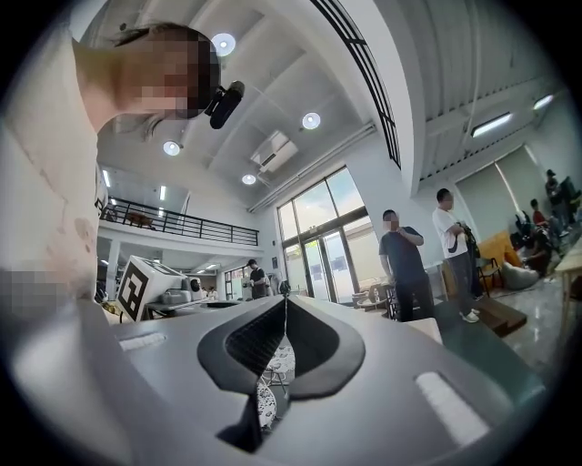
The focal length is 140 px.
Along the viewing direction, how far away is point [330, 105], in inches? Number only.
126.8

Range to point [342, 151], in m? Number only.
3.990

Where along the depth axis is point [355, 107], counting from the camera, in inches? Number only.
116.1

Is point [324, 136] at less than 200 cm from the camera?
No.

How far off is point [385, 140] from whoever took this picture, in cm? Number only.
298.0

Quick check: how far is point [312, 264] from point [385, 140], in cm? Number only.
439.9

